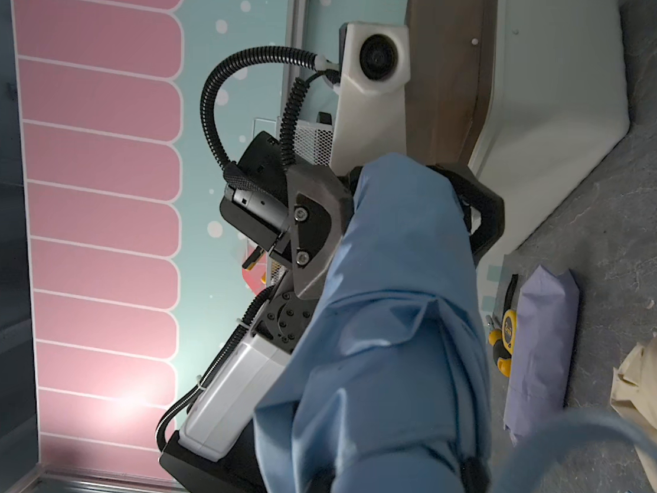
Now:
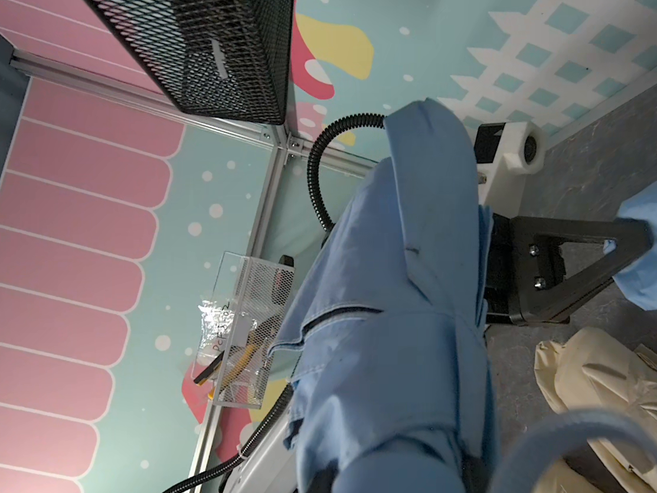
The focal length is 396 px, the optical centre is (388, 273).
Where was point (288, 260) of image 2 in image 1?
[326, 118]
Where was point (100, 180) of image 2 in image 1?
[111, 52]
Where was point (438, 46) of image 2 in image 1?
out of view
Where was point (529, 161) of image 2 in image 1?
moved
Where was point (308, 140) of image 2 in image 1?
out of view
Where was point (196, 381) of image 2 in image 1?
[245, 265]
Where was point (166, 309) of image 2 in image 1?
[210, 192]
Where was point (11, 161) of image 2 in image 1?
[19, 44]
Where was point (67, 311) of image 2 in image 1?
[118, 205]
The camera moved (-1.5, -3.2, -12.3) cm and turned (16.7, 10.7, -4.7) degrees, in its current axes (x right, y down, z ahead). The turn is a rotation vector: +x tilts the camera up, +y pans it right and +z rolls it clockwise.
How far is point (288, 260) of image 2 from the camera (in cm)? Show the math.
Same point in image 1: (326, 118)
Lens distortion: small, but non-square pixels can throw off triangulation
Depth ≈ 75.6 cm
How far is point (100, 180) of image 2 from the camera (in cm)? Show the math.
Same point in image 1: (111, 52)
Lens distortion: small, but non-square pixels can throw off triangulation
Depth ≈ 82.4 cm
